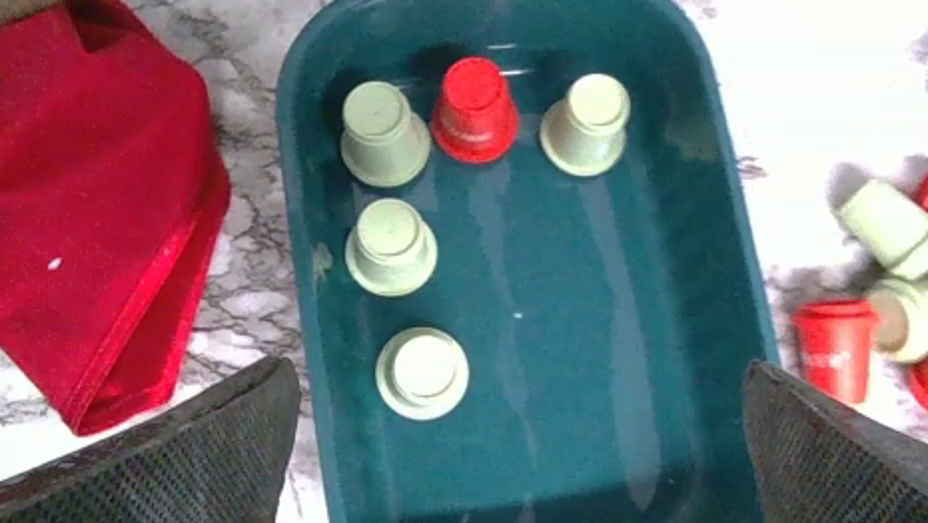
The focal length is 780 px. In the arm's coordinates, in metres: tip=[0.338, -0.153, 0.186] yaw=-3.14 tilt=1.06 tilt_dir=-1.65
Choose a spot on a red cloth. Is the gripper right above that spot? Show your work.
Red cloth: at (80, 234)
Going straight down, the gripper lands at: (452, 397)
Error right in the picture ≈ -0.147 m
Error up in the picture ≈ 0.064 m
Picture right, in the arm's axes = (cos(yaw), sin(yaw)) = (cos(-3.14), sin(-3.14)) = (-1.000, -0.002)
Picture up, in the arm's axes = (-sin(yaw), cos(yaw)) = (0.002, -1.000)
Move = error right · picture right + error up · picture up = -0.147 · (-1.000, -0.002) + 0.064 · (0.002, -1.000) = (0.147, -0.064) m
New position = tip + move = (0.338, -0.153) + (0.147, -0.064) = (0.485, -0.217) m
Length of the move = √(0.147² + (-0.064)²) = 0.160 m
Lined up (within 0.02 m)? 0.160 ≥ 0.02, so no
